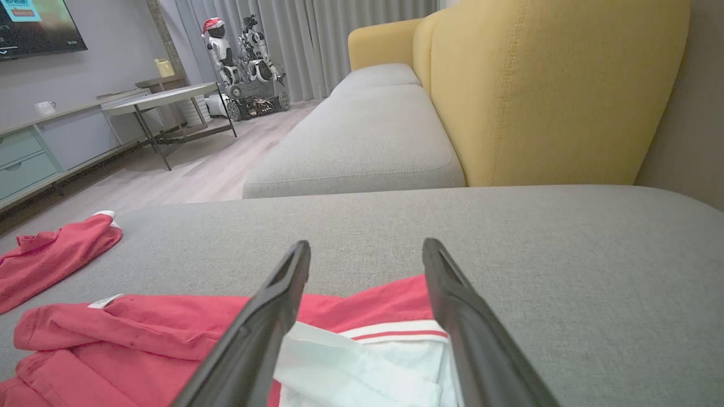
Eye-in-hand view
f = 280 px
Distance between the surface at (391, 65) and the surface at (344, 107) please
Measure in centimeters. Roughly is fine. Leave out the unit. 162
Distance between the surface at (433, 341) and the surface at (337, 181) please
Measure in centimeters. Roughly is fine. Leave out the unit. 49
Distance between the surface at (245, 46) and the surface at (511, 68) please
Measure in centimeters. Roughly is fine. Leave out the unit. 351
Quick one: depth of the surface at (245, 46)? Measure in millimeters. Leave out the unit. 3070
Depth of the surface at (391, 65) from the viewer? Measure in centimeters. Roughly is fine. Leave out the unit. 239
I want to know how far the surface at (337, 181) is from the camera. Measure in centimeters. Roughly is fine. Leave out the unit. 65
